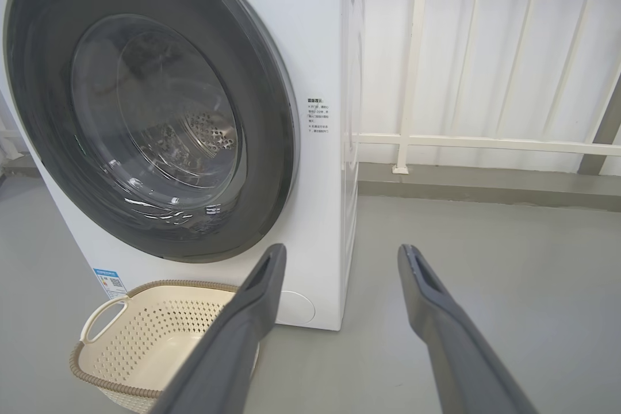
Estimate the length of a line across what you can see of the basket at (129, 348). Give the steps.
Actual size ≈ 22.0 cm
Endpoints: (100, 389), (180, 280)
Size in the image = sqrt((180 - 100)^2 + (389 - 280)^2) = 135 px
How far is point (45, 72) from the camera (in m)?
0.39
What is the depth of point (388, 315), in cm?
64.9
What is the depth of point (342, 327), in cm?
62.0
